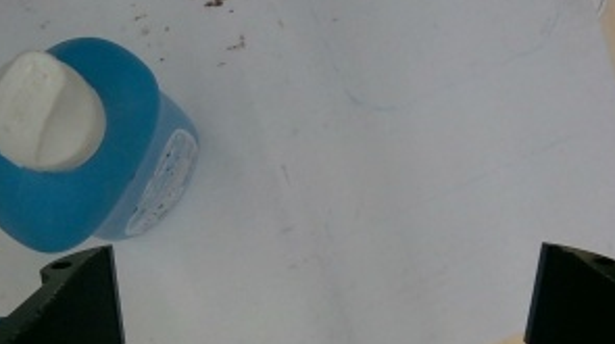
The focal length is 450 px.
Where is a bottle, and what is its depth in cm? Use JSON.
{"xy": [84, 142], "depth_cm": 13.7}
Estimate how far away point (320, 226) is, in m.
0.333
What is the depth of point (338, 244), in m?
0.336
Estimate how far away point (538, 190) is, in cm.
34.4
